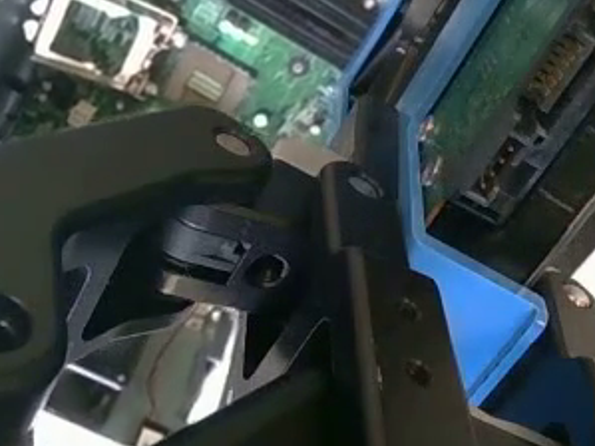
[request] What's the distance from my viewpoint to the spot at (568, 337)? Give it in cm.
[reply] Depth: 11.2 centimeters.
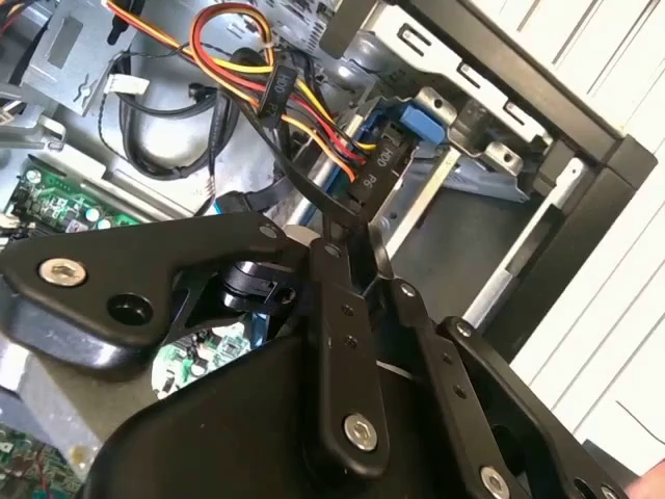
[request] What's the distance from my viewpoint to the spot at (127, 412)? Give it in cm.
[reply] Depth: 6.2 centimeters.
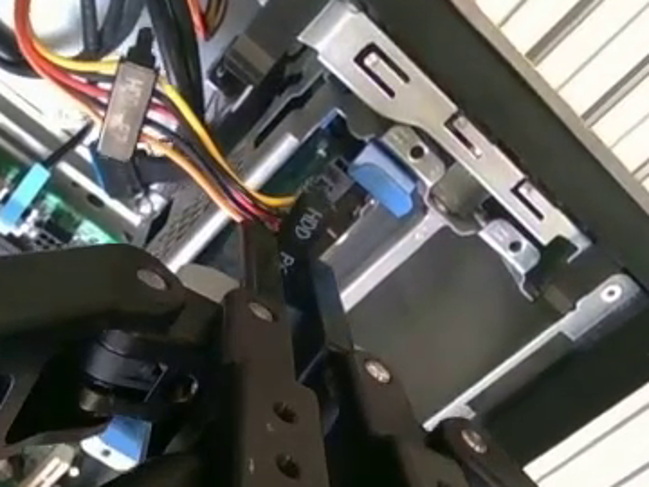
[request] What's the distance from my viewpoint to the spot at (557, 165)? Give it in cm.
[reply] Depth: 15.8 centimeters.
